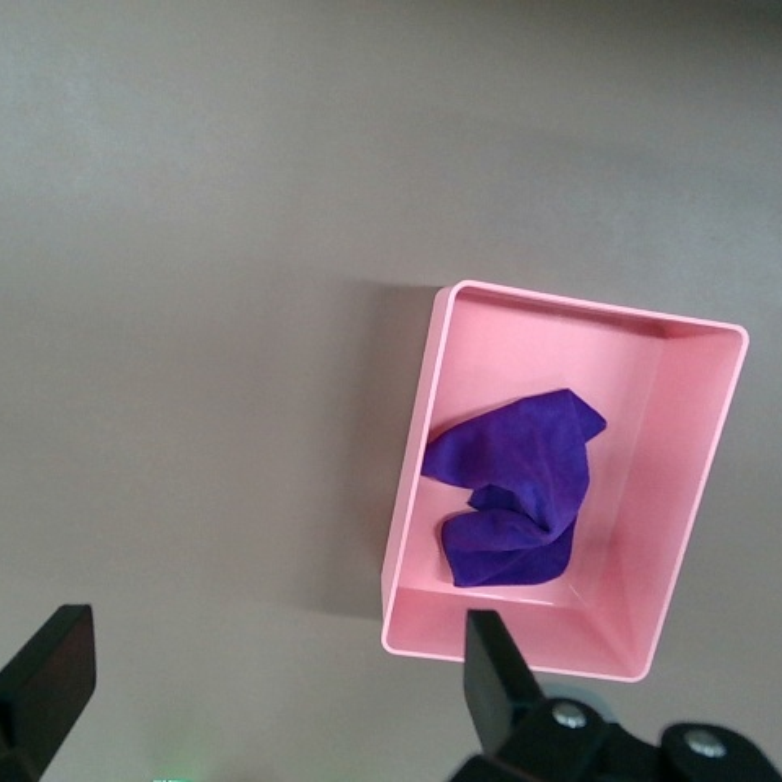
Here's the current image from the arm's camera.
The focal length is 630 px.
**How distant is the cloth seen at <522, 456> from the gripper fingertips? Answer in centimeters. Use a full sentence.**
The gap from the gripper tips to the cloth seen at <522, 456> is around 44.3 centimeters.

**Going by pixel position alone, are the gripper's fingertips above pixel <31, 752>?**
Yes.

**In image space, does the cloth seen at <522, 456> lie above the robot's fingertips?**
Yes.

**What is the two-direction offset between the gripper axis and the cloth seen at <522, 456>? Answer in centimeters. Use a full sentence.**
Aligning the claw with the cloth seen at <522, 456> in the gripper's own frame takes 18.9 centimeters to the right and 4.4 centimeters down.

